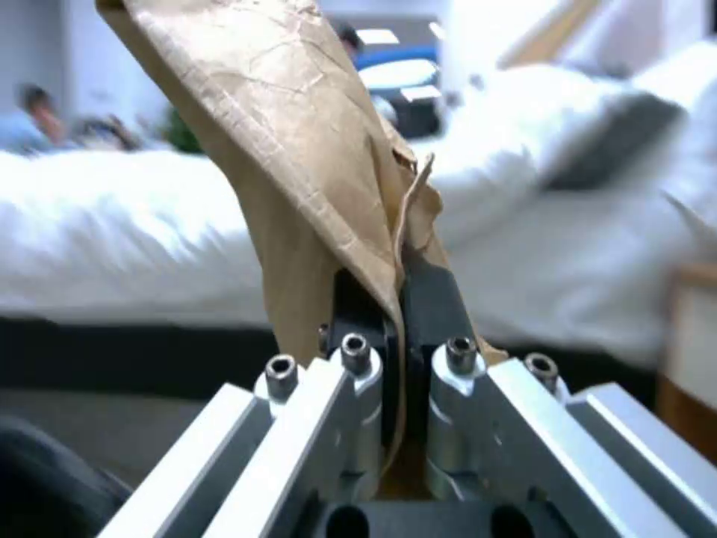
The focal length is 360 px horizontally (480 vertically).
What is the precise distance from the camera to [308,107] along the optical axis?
124mm

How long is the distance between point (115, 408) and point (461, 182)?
31.47 inches

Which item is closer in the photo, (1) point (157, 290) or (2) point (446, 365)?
(2) point (446, 365)

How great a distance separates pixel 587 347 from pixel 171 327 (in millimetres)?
788

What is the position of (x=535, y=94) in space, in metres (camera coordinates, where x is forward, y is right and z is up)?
(0.726, 0.364, 0.265)

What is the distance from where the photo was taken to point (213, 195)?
657 mm

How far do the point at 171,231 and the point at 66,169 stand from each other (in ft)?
0.800

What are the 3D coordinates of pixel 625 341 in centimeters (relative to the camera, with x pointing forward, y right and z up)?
(67.3, 50.8, -10.2)

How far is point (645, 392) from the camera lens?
698mm

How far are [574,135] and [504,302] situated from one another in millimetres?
265

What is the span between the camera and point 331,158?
11.9 centimetres

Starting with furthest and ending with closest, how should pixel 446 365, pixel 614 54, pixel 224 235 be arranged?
pixel 614 54 → pixel 224 235 → pixel 446 365

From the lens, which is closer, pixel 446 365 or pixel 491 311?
pixel 446 365

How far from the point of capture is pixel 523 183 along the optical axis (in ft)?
2.101

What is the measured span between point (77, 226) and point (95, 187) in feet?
0.197

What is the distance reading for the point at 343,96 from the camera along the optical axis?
0.435 feet

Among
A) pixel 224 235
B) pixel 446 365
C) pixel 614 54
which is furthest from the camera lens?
pixel 614 54

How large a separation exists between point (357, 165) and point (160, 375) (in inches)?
28.41

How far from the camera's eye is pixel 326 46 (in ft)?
0.462

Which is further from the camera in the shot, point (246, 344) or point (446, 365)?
point (246, 344)

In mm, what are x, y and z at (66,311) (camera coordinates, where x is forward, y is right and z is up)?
(667, -535, -59)

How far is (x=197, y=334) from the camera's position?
690mm

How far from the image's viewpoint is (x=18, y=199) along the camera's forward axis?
0.657 meters
